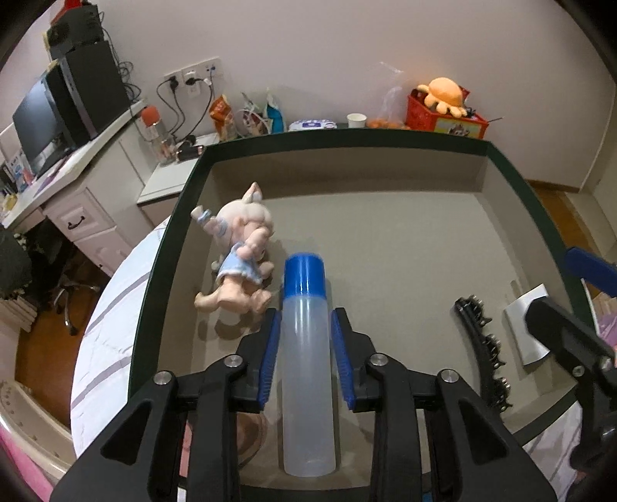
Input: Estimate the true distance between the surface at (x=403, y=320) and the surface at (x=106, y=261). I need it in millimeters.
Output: 1034 millimeters
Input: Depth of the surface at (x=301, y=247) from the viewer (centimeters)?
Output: 17.5 centimeters
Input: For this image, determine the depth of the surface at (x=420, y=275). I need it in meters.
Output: 0.154 meters
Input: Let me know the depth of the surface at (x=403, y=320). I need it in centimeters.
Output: 13.8 centimeters
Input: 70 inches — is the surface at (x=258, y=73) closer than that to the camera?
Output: yes
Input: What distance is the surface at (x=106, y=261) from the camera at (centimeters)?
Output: 71.7 centimeters
